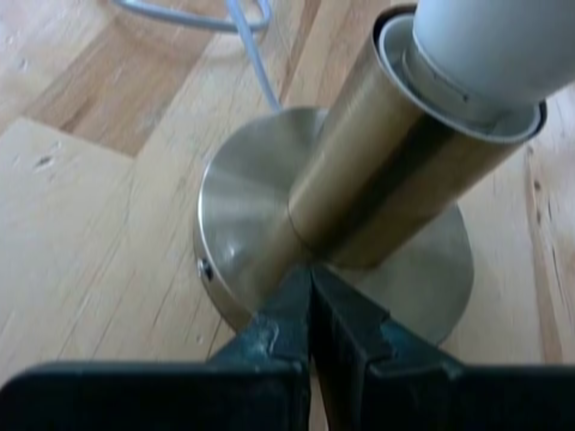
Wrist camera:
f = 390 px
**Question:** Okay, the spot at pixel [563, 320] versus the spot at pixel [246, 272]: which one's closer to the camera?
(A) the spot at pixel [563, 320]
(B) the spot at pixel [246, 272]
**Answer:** (B)

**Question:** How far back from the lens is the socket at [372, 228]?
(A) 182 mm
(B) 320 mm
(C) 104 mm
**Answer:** (C)

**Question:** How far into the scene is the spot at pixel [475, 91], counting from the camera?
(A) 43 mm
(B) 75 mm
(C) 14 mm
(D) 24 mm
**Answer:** (B)

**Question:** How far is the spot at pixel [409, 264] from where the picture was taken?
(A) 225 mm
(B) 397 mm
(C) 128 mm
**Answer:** (C)

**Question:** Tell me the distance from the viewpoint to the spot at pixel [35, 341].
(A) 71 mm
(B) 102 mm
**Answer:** (B)

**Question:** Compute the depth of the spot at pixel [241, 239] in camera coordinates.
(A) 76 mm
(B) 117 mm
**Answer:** (B)

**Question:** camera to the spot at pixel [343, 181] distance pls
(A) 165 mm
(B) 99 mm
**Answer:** (B)

